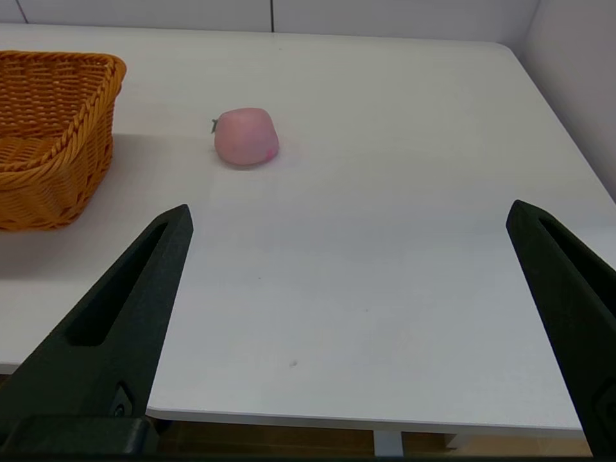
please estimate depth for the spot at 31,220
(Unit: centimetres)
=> 33.3
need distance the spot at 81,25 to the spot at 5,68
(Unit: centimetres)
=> 36.3
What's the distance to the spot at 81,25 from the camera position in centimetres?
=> 69.4
